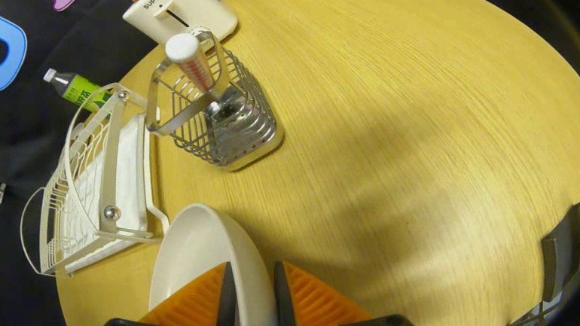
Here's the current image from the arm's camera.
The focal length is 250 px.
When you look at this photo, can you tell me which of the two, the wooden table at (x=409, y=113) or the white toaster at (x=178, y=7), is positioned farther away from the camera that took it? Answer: white toaster
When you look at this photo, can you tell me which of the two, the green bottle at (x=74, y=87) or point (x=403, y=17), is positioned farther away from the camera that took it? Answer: green bottle at (x=74, y=87)
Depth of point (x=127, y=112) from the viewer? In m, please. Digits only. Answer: 0.394
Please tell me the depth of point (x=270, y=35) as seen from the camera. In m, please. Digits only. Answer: 0.290
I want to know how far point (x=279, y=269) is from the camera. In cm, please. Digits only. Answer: 12.2
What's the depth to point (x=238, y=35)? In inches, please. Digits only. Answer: 12.8
